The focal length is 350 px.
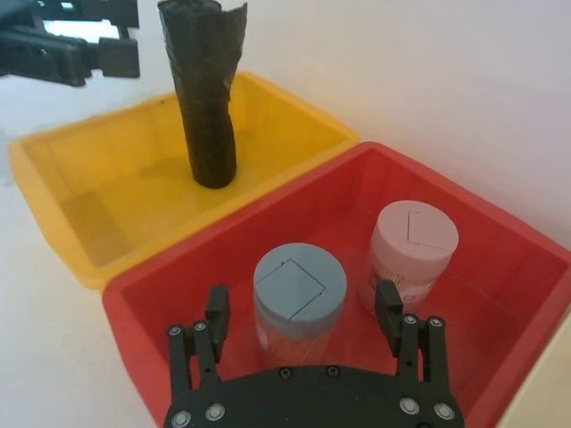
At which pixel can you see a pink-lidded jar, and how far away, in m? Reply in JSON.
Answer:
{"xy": [412, 244], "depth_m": 0.211}

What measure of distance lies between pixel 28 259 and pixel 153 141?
0.17m

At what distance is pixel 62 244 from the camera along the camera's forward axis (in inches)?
9.61

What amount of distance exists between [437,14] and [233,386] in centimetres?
31.9

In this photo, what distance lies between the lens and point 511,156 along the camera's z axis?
296mm

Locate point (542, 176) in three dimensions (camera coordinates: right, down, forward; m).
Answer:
(0.208, -0.030, 0.283)

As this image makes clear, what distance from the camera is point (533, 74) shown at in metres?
0.26

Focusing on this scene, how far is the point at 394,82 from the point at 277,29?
7.01 inches

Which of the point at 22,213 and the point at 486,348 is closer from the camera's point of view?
the point at 486,348

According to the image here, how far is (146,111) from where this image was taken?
365 mm

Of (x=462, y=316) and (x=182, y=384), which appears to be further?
(x=462, y=316)

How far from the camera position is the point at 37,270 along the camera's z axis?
11.85 inches

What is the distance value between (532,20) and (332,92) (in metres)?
0.21

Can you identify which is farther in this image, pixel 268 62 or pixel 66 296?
pixel 268 62

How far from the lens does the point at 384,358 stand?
0.845ft

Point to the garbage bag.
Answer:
[205, 98]

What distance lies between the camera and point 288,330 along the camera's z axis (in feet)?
0.60

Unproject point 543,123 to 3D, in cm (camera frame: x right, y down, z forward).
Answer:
(19.6, -6.9, 26.5)

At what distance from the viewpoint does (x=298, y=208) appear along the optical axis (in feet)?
0.98

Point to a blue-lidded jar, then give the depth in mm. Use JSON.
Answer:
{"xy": [299, 290], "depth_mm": 183}
